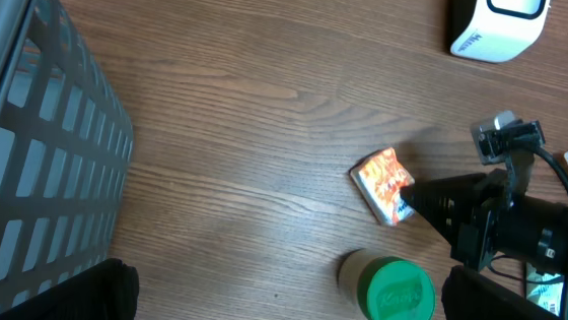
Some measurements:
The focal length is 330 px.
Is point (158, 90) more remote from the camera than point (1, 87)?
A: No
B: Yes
B: Yes

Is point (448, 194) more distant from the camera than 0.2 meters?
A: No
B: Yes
B: Yes

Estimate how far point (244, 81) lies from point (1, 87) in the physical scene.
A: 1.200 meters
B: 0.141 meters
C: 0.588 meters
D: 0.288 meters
D: 0.288 meters

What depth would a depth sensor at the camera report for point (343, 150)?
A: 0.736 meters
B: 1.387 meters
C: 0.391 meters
C: 0.391 meters

